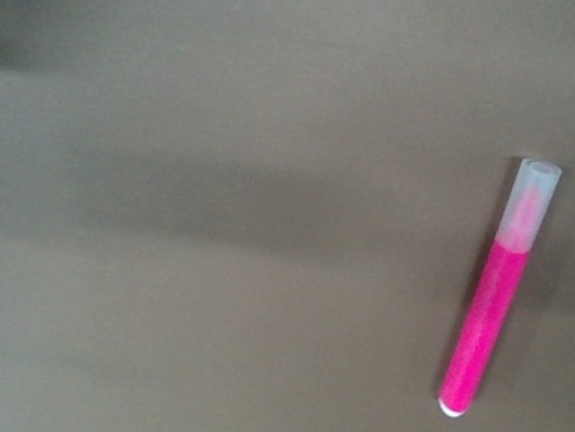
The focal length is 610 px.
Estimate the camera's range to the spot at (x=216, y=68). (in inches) ~9.7 in.
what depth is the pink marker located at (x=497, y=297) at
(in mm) ~251 mm.
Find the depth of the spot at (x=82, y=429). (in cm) ~36.6 cm.
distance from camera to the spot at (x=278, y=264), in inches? ~11.1 in.
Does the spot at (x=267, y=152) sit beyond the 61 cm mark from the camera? No.
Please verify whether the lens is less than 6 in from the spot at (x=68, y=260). No.
